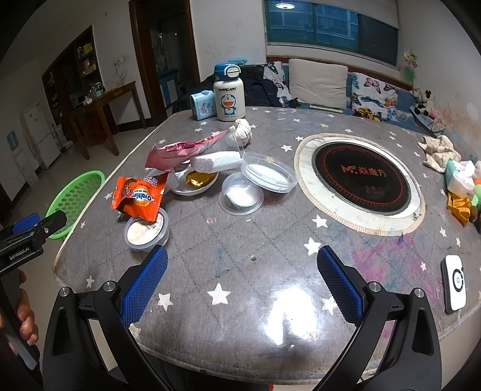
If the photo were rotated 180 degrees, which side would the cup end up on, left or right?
Right
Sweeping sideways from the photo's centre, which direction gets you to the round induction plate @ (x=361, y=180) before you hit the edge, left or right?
Right
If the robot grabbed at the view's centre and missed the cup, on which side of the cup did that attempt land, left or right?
Right
